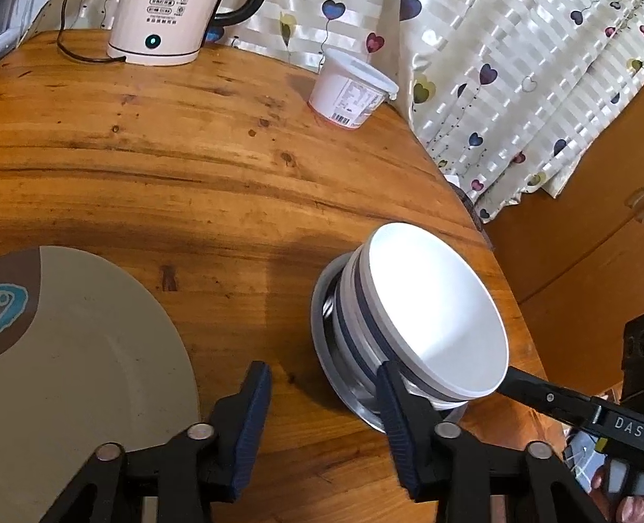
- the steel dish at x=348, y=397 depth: 144 millimeters.
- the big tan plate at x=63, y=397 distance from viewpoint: 94 millimeters.
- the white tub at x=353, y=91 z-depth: 380 millimeters.
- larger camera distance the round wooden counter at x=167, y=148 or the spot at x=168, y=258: The round wooden counter at x=167, y=148.
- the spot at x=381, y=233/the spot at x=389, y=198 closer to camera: The spot at x=381, y=233.
